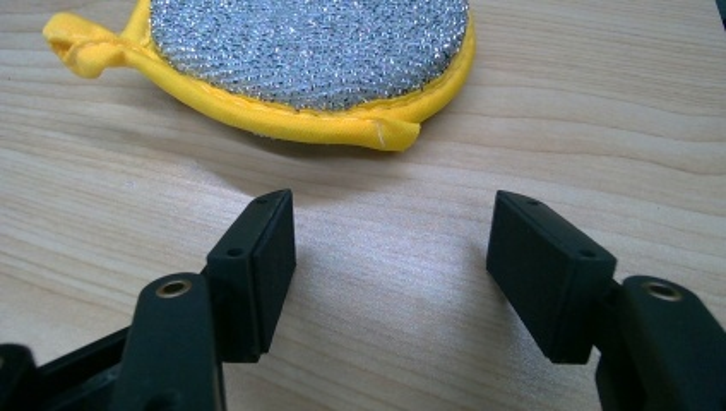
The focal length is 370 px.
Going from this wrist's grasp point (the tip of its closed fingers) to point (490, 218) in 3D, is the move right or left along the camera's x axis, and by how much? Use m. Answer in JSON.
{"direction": "right", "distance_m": 0.030}

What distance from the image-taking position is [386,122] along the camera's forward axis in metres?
0.108

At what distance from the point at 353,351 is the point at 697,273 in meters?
0.101

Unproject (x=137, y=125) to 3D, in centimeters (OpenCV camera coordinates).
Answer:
(-7.9, -2.8, 13.1)

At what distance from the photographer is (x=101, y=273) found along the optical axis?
0.343ft

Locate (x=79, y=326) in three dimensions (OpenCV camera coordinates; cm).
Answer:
(-7.5, 3.2, 9.8)

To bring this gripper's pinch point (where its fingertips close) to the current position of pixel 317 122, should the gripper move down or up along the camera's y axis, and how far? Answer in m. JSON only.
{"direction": "up", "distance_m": 0.030}

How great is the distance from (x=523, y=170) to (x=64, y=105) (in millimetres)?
165

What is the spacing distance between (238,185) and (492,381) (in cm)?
9.1

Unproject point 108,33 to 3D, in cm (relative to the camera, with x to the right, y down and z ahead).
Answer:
(-7.5, -5.1, 11.0)

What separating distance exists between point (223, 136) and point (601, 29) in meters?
0.162

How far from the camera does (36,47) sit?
0.496 ft

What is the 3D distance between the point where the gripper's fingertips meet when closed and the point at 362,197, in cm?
1.3

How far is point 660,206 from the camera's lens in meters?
0.116

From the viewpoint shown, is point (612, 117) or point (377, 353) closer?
point (377, 353)

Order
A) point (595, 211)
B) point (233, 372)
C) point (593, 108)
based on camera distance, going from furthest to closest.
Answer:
point (593, 108), point (595, 211), point (233, 372)

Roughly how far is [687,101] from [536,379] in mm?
122

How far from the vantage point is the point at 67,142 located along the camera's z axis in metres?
0.127

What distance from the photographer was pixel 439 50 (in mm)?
117

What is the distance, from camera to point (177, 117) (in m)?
0.132

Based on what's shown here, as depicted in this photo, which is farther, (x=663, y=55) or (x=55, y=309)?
(x=663, y=55)

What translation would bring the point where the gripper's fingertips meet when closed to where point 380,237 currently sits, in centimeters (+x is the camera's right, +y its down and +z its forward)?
(-0.3, 0.3, -0.2)

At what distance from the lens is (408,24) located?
121 mm

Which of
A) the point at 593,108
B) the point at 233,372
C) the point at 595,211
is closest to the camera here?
the point at 233,372

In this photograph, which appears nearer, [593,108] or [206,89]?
[206,89]

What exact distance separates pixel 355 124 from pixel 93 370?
8.0 centimetres

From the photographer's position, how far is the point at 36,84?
0.141 m
